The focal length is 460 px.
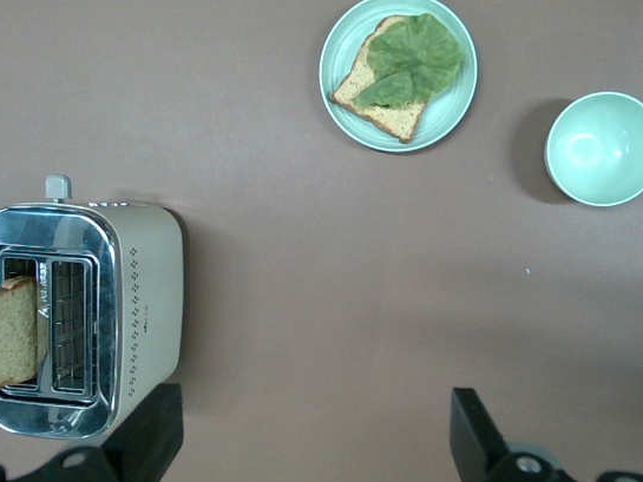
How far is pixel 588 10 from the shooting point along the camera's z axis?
1.837ft

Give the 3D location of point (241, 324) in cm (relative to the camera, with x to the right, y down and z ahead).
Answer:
(-11.2, 11.8, 64.9)

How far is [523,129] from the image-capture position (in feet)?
1.908

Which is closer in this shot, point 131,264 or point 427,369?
point 131,264

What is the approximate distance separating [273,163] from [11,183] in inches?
14.96

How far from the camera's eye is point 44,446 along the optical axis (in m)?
0.699

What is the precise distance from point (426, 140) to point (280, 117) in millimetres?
197

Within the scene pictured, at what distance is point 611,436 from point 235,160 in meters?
0.638

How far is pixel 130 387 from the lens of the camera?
1.713ft

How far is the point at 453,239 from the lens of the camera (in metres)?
0.604

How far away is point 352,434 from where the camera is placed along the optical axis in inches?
25.33

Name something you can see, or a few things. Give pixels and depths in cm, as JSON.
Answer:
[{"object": "cream toaster", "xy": [84, 317], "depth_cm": 50.2}]

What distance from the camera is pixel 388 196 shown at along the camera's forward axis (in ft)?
2.001

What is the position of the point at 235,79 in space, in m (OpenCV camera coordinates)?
(-0.115, -0.218, 0.621)

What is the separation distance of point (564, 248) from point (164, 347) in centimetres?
53.9

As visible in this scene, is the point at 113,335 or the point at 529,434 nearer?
the point at 113,335

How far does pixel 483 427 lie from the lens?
12.2 cm

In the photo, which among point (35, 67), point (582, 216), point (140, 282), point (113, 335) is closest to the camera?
point (113, 335)
